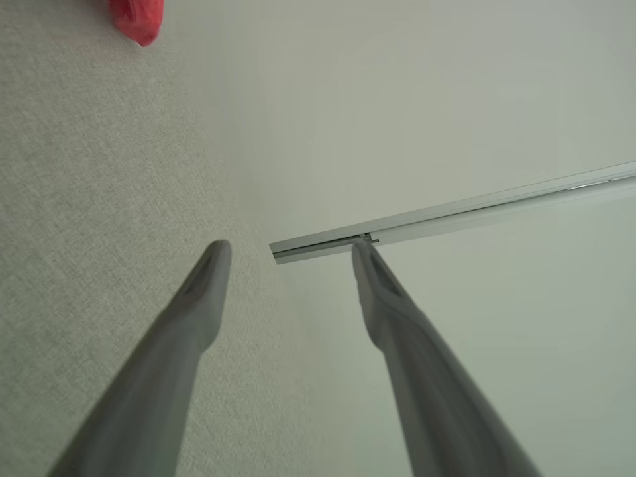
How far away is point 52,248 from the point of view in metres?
0.15

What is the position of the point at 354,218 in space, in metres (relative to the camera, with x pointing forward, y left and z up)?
(0.742, -0.082, 0.046)

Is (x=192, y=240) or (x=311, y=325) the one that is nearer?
(x=192, y=240)

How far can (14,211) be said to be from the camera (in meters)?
0.14

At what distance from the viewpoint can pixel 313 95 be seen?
2.060ft

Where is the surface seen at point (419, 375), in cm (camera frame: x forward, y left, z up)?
(6.7, -2.0, -2.8)

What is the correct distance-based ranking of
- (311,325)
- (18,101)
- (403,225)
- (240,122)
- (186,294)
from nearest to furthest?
(186,294) < (18,101) < (240,122) < (403,225) < (311,325)

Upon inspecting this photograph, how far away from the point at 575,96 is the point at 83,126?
2.512 feet

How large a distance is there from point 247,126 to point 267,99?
6.9 centimetres

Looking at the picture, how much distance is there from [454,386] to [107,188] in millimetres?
205

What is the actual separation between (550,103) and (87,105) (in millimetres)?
731

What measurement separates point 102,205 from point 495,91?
670 mm

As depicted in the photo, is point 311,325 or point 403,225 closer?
point 403,225

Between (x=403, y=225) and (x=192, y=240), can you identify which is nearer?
(x=192, y=240)

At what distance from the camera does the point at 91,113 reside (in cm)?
18.8

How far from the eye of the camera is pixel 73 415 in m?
0.14

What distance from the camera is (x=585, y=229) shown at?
71.0 cm

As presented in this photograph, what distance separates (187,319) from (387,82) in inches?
25.22

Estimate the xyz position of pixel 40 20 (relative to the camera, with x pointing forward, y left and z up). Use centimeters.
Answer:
(16.5, 15.6, 12.3)

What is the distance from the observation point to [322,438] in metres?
0.46

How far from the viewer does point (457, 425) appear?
5.7 centimetres

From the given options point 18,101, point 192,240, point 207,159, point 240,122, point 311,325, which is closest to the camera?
point 18,101

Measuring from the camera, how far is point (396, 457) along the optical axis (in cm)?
111.3
